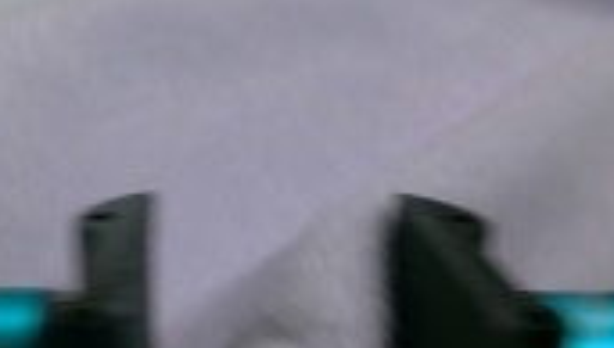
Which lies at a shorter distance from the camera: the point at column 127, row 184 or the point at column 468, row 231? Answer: point at column 468, row 231
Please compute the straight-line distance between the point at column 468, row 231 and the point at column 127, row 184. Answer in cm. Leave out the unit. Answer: 6.8
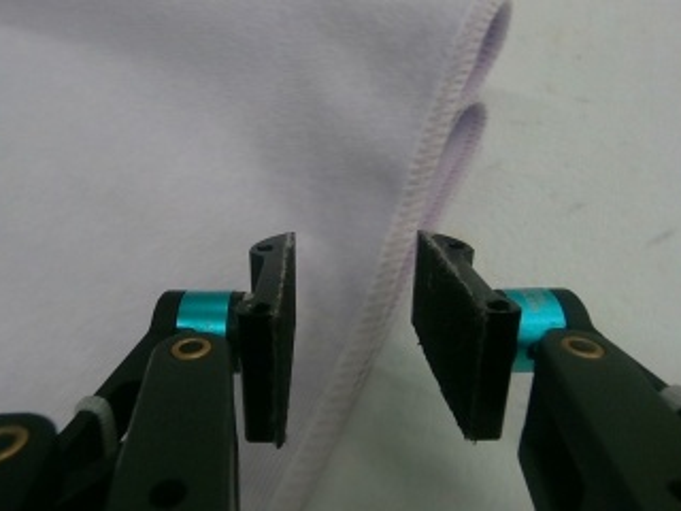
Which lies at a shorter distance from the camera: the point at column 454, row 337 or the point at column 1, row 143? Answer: point at column 454, row 337
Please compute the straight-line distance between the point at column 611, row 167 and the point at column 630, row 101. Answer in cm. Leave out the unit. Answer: 3.2
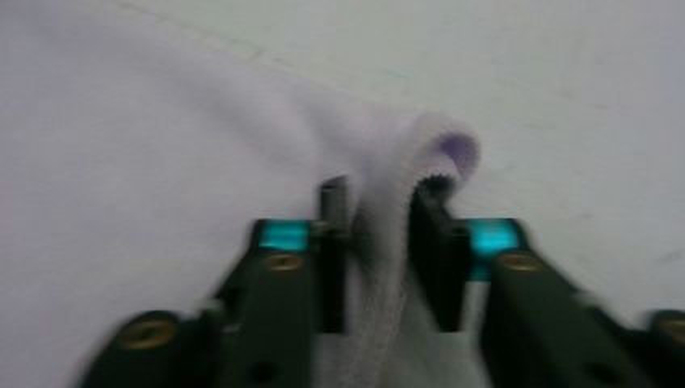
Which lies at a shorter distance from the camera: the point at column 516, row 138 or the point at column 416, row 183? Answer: point at column 416, row 183
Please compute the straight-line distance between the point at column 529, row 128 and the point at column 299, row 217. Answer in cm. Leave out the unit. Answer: 9.0
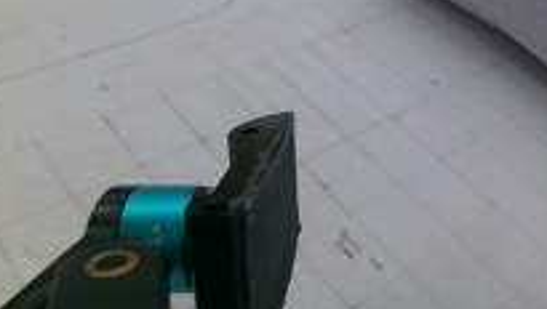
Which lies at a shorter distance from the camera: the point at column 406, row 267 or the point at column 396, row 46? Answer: point at column 406, row 267
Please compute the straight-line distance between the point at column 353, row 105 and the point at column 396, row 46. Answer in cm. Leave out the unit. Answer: 4.3
